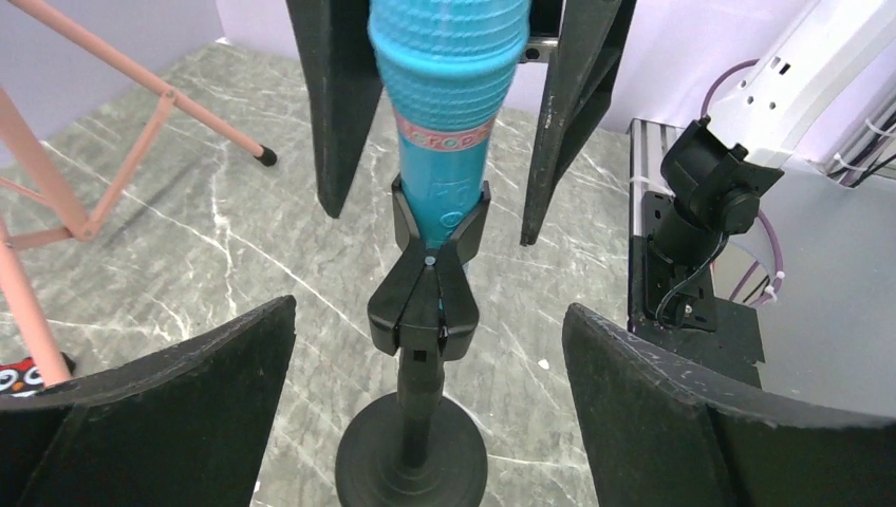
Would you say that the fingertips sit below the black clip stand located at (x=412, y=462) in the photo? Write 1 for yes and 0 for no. 0
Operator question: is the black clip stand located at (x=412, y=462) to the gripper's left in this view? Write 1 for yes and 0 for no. 1
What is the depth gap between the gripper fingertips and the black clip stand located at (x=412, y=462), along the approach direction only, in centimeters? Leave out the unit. 0.6
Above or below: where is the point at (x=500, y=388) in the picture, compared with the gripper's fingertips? below
